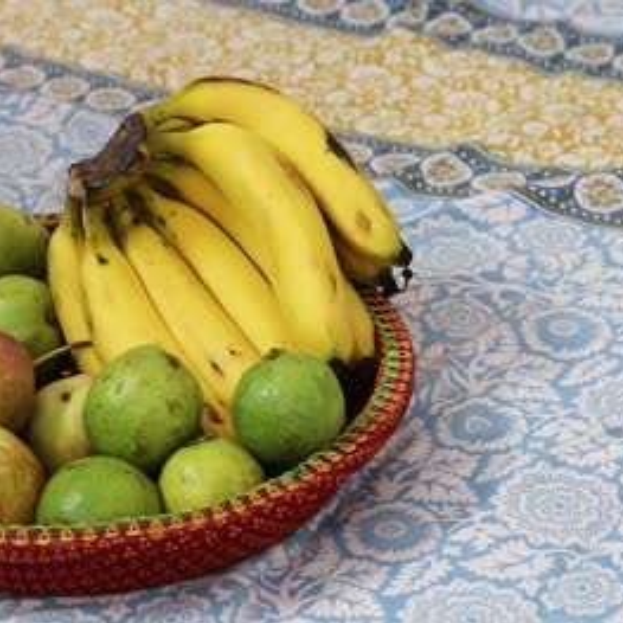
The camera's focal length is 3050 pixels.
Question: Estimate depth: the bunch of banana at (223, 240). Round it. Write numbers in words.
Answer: One hundred sixty-five centimetres.

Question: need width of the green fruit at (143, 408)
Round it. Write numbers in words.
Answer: Six centimetres.

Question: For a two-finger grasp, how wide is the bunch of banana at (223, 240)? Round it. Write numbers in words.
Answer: Eighteen centimetres.

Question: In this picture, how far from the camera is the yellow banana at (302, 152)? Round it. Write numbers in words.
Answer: One hundred sixty-five centimetres.

